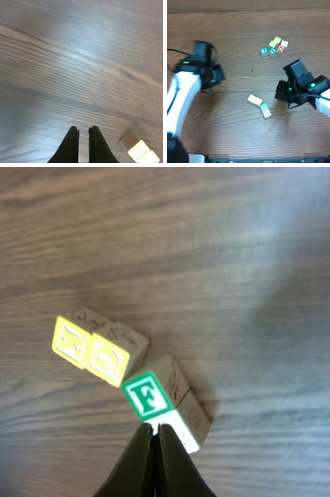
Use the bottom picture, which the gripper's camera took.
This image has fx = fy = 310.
Please report the distance between the lens and pixel x=307, y=470. Roughly is fine.
Answer:
Approximately 200 mm.
What's the distance to the cream block at x=187, y=429 from the camera position? Roughly is fine.
Answer:
Estimated at 193 mm.
By how much does the camera's distance to pixel x=172, y=340 exceed its distance to pixel x=308, y=278? Roughly is fine.
Answer:
Estimated 46 mm.
Along the viewing direction, how far away is pixel x=291, y=452? Roughly is fine.
Answer:
It's roughly 201 mm from the lens.
Is pixel x=95, y=247 less than 100 mm away from where the picture was taken?
Answer:
No.
Q: distance between pixel x=281, y=334 and pixel x=172, y=340? Roughly is fine.
Answer:
71 mm
Pixel x=281, y=334 is how far from the camera? Roughly is fine.
Answer:
Depth: 182 mm.
What's the range from the camera to pixel x=128, y=212? Roughly is fine.
Answer:
Close to 198 mm.
